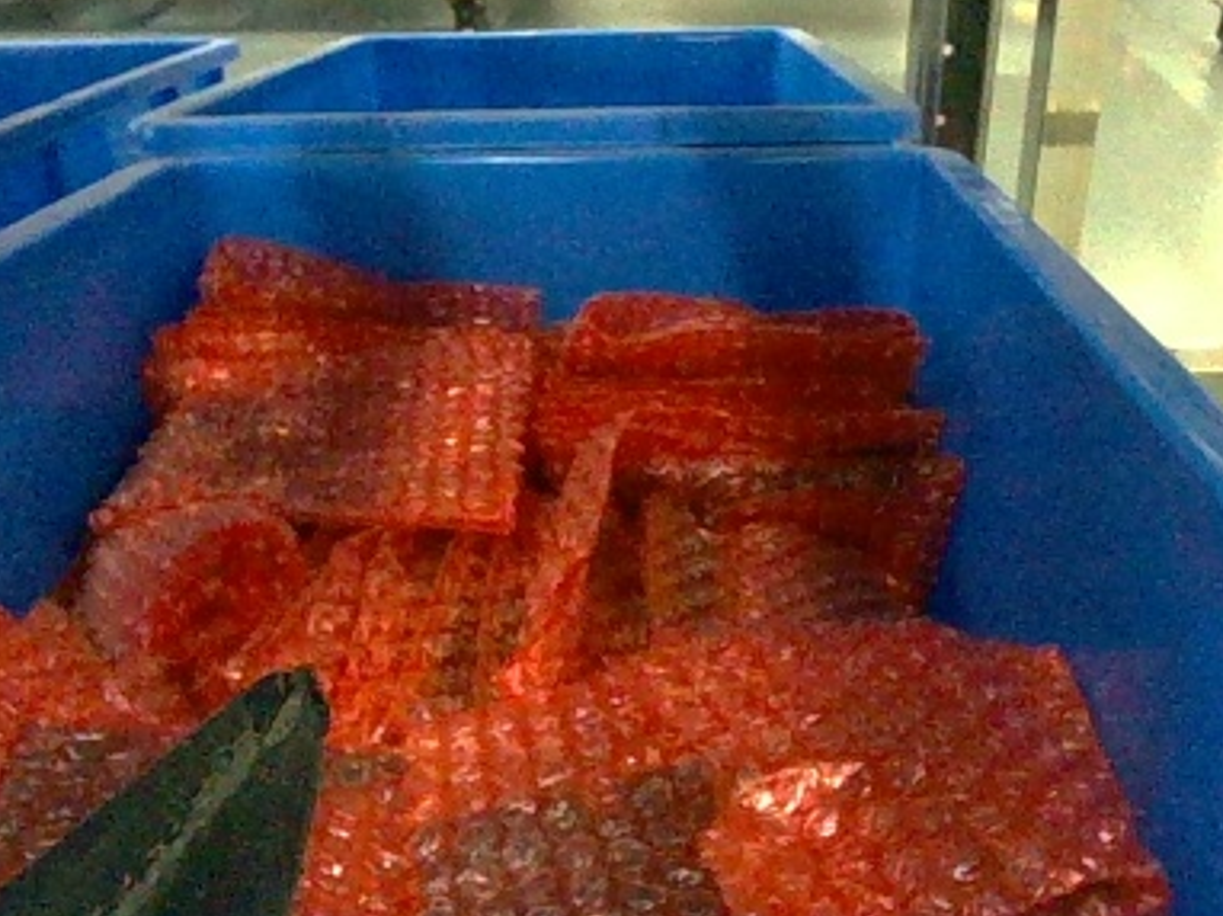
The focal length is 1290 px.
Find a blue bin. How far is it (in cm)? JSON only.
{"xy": [517, 84], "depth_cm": 99.9}
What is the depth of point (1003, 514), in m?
0.403
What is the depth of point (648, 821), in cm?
26.5
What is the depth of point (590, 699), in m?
0.301
